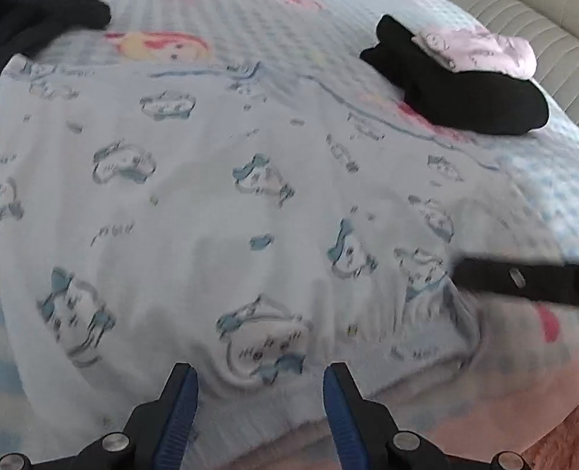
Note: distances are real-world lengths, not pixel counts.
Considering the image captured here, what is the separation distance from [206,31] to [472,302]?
440mm

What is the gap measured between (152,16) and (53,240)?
45.5 cm

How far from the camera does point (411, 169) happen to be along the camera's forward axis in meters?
0.30

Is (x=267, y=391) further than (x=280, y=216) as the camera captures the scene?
No

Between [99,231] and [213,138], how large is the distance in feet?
0.35

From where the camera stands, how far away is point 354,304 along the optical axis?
0.563 feet

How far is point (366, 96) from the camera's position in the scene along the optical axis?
41.4 centimetres

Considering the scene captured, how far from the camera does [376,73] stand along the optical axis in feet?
1.66

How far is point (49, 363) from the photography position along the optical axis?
9.9 centimetres

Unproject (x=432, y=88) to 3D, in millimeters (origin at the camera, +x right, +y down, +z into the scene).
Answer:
(202, -209, 452)

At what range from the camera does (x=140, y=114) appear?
22.2 cm

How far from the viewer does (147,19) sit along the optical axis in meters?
0.42

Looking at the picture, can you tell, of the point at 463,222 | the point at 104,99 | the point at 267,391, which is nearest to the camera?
the point at 267,391

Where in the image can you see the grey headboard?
(578, 36)

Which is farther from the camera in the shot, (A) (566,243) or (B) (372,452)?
(A) (566,243)

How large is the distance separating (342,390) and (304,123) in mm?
229

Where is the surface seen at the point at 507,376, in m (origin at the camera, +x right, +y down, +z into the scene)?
(0.144, 0.086, 0.191)

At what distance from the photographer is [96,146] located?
0.603 ft
